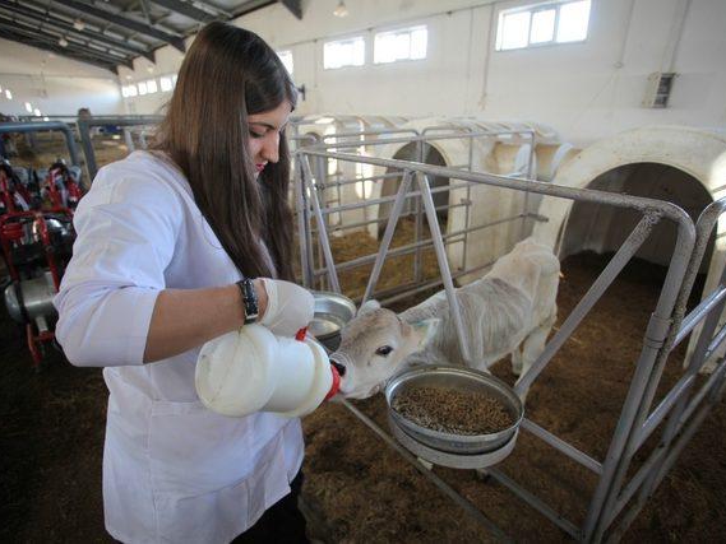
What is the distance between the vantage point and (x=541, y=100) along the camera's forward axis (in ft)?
22.3

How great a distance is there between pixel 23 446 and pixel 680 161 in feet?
17.7

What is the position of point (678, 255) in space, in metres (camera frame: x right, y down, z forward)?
(0.84, -0.04, 1.07)

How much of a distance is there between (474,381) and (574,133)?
249 inches

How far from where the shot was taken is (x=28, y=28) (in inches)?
864

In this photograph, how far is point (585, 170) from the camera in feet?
12.7

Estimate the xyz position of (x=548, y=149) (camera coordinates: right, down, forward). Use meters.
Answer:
(2.76, -1.83, 5.96)

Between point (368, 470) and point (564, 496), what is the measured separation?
1170mm

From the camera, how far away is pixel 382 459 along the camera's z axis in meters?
2.60

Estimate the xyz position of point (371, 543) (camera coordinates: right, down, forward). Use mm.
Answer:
(46, 1415, 2064)

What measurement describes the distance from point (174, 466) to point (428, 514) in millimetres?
1631

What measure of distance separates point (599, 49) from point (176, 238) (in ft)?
23.4

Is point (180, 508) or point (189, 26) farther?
point (189, 26)

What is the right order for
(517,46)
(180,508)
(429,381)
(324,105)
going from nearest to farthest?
(180,508), (429,381), (517,46), (324,105)

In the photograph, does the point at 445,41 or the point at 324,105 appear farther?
the point at 324,105

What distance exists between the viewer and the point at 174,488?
113 centimetres

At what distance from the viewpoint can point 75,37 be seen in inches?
885

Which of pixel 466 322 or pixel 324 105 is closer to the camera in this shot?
pixel 466 322

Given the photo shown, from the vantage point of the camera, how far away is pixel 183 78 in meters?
0.93

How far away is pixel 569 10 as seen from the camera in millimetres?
6116

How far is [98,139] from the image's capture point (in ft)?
70.4

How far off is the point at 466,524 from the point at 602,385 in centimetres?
190

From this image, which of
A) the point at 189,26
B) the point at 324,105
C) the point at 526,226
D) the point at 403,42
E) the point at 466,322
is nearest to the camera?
the point at 466,322
